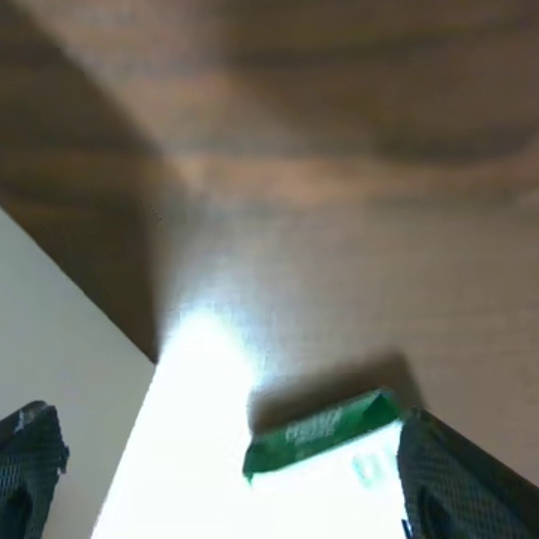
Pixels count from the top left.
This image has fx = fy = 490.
Q1. Please say if the small green-and-white carton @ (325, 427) is on the left or right of the tool.
A1. I'm going with right.

Q2. Tell me whether the jaws would still fall short of the small green-and-white carton once pushed 4 cm along their axis.
A2. Yes.

